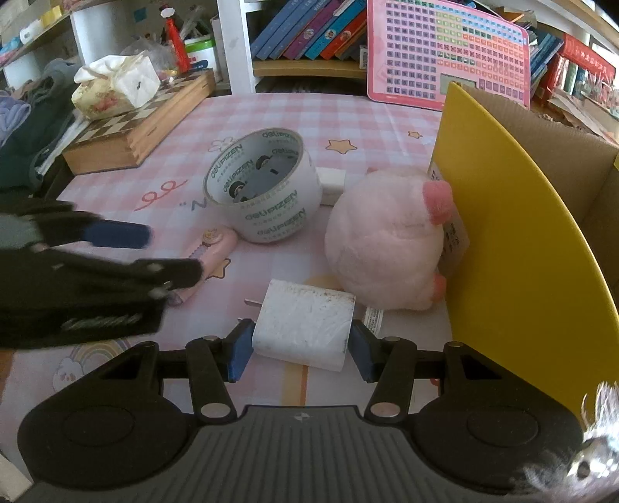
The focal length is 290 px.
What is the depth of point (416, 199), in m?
0.130
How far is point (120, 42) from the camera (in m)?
0.515
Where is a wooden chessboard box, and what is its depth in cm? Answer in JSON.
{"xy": [135, 128], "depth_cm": 29.3}
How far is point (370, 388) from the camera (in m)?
0.152
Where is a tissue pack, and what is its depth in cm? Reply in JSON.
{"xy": [116, 83], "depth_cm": 28.2}
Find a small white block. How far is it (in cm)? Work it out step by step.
Position in the image: (330, 182)
Edge pixels: (329, 205), (331, 168)
Span in pixels = √((331 − 329)² + (205 − 168)²) = 37 px
Real span ≈ 3.2 cm
Distance = focal length × real span ÷ span in pixels = 290 × 3.2 ÷ 37 = 25.1 cm
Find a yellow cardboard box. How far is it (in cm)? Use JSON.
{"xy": [522, 232], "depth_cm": 10.0}
